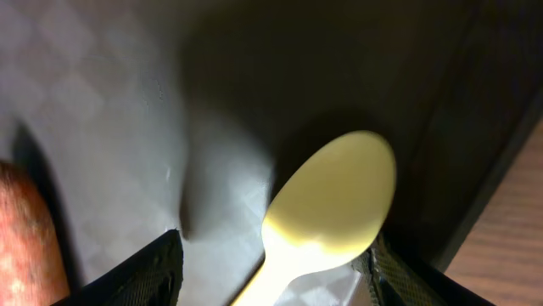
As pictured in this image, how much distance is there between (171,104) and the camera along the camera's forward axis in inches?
3.15

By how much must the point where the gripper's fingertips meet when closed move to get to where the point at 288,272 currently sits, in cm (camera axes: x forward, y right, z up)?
(-0.3, 0.7, -0.5)

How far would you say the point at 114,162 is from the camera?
90 mm

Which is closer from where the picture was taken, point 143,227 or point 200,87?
point 200,87

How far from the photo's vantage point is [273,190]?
90mm

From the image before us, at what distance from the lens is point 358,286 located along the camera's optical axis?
0.104 m

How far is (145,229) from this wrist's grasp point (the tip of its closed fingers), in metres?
0.046

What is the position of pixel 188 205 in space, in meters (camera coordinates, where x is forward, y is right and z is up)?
(0.095, -0.028, -0.019)

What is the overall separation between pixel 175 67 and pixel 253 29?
0.94 inches

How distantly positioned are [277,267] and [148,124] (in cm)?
6.2

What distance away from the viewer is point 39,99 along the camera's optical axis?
83mm

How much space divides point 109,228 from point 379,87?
10.5 cm

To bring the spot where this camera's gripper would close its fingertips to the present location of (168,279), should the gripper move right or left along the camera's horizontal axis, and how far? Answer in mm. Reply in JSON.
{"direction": "left", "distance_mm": 30}

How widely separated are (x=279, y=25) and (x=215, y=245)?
78 mm

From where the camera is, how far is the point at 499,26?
65 millimetres

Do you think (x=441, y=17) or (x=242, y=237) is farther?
(x=242, y=237)

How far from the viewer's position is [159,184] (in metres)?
0.092

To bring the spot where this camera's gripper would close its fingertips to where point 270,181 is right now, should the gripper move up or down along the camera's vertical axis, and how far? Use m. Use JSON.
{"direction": "up", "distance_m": 0.025}

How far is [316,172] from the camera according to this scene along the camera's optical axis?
77mm

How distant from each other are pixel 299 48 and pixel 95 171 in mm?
77

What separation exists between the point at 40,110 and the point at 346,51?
0.304 ft

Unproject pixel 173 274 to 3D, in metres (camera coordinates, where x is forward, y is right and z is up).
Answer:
(0.087, -0.030, -0.039)

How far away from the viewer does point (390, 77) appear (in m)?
0.072

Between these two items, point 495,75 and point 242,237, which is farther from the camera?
point 242,237

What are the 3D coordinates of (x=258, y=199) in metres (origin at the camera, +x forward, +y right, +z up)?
(0.092, -0.003, -0.016)
